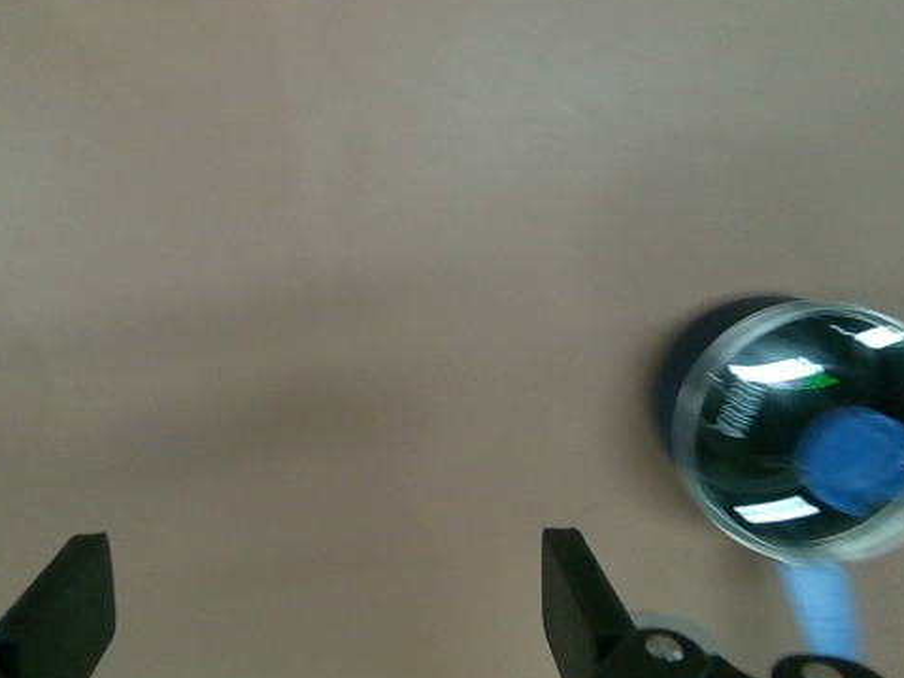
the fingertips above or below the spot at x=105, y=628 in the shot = above
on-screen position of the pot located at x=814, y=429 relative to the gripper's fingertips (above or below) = above
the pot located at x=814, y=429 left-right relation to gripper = right
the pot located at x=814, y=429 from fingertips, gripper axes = 29.1 cm right, then 7.0 cm down, then 28.7 cm forward
